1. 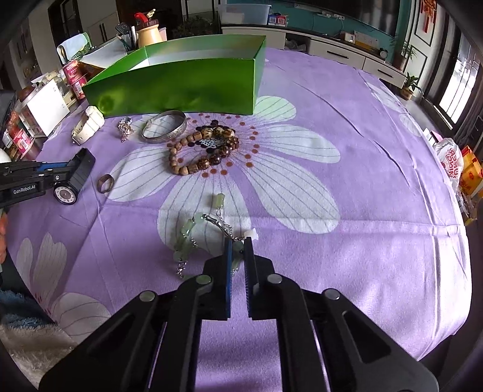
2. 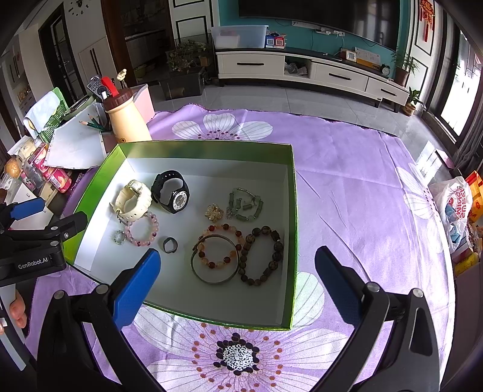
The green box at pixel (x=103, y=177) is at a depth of 231 millimetres.
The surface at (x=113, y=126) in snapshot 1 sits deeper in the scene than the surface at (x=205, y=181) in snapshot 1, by 57 millimetres.
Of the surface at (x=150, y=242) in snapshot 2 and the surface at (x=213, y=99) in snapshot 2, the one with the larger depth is the surface at (x=213, y=99) in snapshot 2.
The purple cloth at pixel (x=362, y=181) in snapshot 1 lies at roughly 160 millimetres from the camera.
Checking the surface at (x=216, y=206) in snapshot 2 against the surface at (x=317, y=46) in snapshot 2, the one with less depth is the surface at (x=216, y=206) in snapshot 2.
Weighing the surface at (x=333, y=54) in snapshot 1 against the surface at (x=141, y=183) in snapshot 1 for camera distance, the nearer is the surface at (x=141, y=183) in snapshot 1.
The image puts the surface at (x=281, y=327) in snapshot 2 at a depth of 112 millimetres.
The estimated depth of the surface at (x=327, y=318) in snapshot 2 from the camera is 162 millimetres.
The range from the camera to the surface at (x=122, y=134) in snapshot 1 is 195 millimetres.
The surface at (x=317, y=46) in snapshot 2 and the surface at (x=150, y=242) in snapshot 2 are 2102 millimetres apart.
